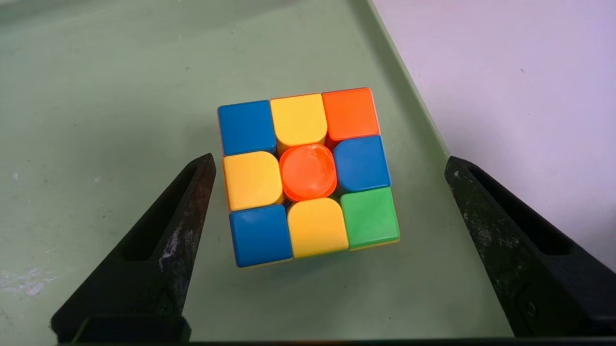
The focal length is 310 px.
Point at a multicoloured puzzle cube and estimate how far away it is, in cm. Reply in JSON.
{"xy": [311, 198], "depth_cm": 10.4}
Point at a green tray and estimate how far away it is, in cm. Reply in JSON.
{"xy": [122, 70], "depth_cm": 16.3}
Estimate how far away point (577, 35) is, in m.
0.196
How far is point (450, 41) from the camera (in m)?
0.188
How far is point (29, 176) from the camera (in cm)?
15.0
